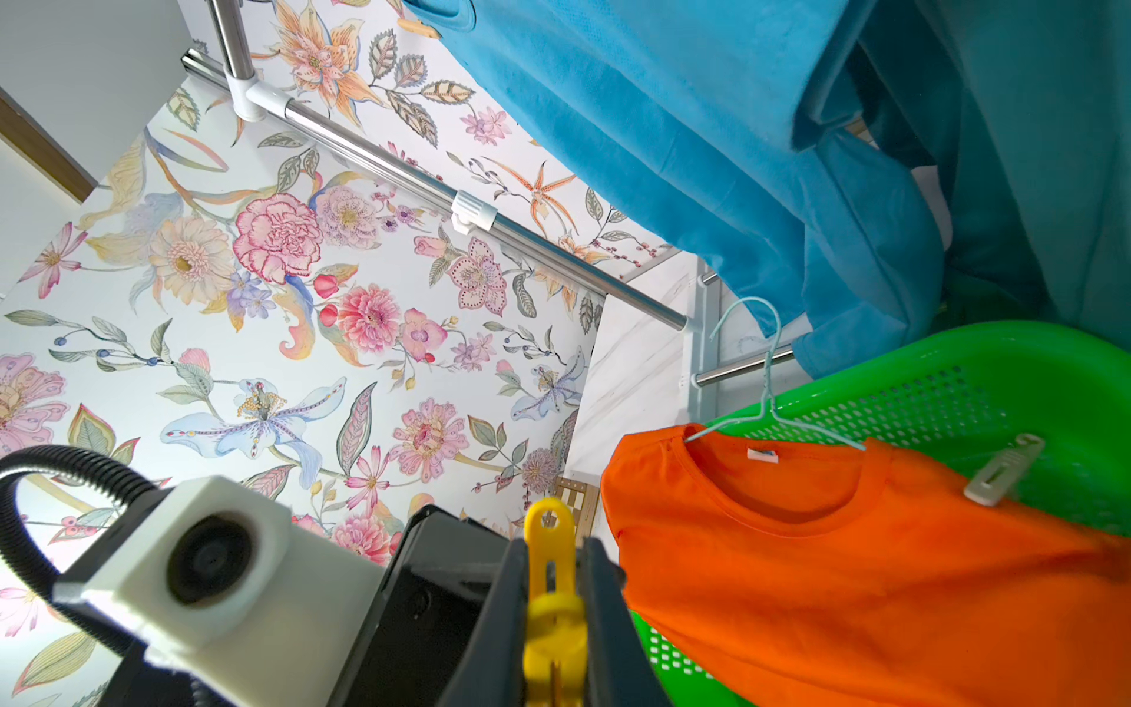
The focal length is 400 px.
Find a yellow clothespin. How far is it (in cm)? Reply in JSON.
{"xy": [555, 656], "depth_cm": 7.3}
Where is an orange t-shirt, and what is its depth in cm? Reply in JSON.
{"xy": [826, 575], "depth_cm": 29.6}
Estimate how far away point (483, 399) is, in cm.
87.4
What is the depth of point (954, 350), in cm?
25.2
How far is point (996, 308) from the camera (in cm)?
27.8
